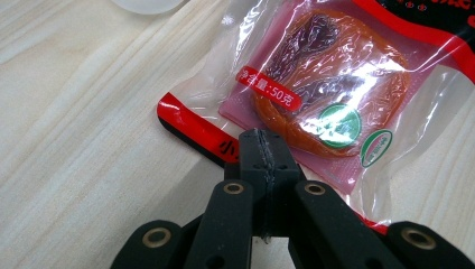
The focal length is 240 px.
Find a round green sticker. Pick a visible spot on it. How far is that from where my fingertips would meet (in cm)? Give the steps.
Where the fingertips would meet: pixel (258, 150), depth: about 11.4 cm
Round green sticker: pixel (338, 128), depth: about 11.0 cm
Forward = object depth - fingertip depth = 11.0 - 11.4 = -0.4 cm
Right of the fingertips: about 3.6 cm
Down from the fingertips: about -1.0 cm
Straight-line distance = sqrt(forward^2 + right^2 + down^2) = sqrt((-0.4)^2 + 3.6^2 + (-1.0)^2) = 3.8 cm
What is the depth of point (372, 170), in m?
0.121
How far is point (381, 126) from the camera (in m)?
0.112
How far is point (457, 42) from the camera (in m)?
0.101
